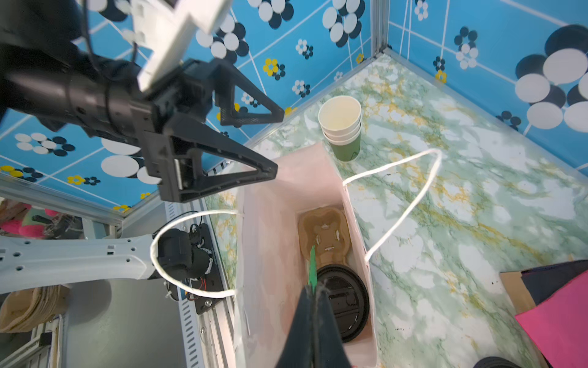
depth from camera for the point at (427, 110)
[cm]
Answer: ~52.9 cm
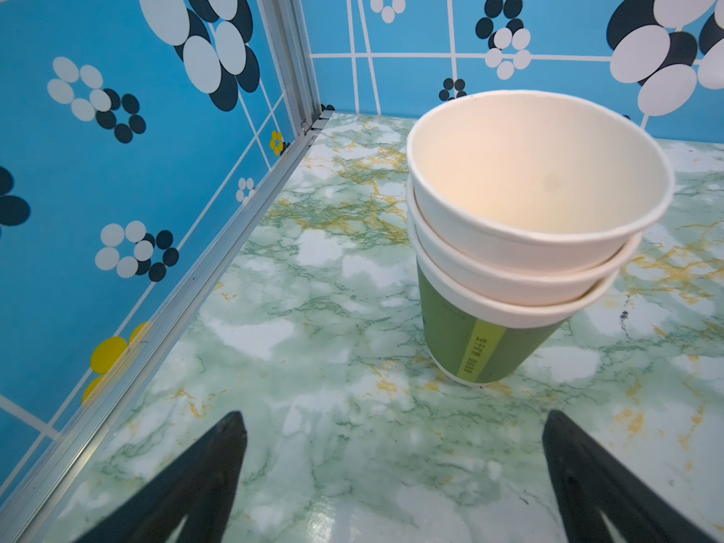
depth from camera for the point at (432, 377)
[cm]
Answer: ~20.3 cm
